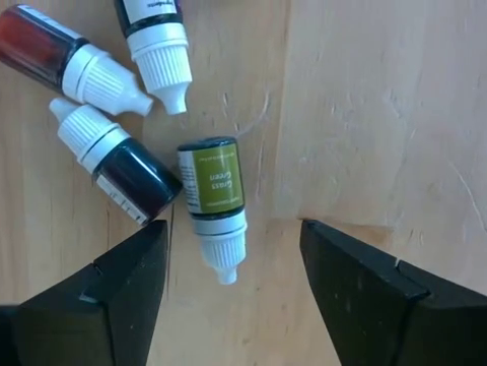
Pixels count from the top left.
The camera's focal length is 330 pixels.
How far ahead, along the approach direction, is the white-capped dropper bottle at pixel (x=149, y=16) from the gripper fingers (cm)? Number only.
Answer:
0.6
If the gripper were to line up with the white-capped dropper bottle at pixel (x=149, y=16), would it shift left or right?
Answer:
left
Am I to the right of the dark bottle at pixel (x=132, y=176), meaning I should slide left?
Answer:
Yes.
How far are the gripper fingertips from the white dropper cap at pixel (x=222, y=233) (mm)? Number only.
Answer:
10
